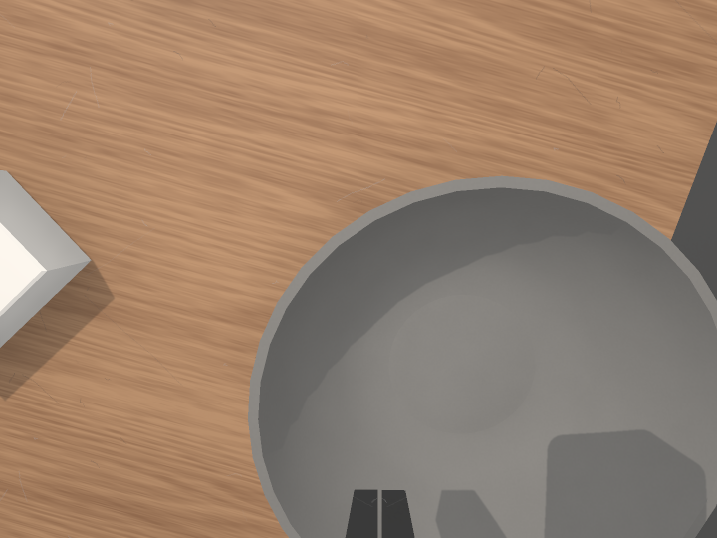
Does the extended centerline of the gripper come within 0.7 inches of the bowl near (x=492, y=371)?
no

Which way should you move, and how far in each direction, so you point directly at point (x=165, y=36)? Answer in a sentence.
For the TCP to aim directly at point (x=165, y=36), the required in-plane correction is 3.0 inches left and 5.0 inches up.

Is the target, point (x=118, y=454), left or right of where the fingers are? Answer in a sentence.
To grasp point (x=118, y=454), the jaws have to slide left.

